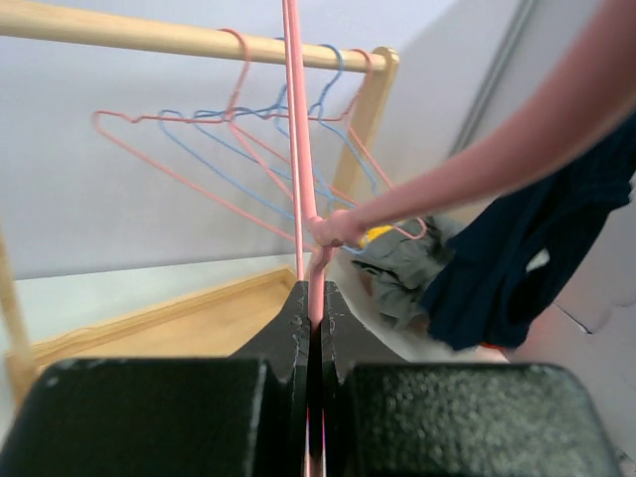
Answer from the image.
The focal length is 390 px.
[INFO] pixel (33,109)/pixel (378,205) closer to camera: pixel (378,205)
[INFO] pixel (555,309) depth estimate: 921 mm
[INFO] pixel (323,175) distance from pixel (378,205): 910 mm
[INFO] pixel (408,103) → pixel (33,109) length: 771 mm
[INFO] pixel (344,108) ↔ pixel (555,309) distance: 691 mm
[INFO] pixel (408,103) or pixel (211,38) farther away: pixel (408,103)
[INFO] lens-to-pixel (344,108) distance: 880 mm
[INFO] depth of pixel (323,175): 977 mm
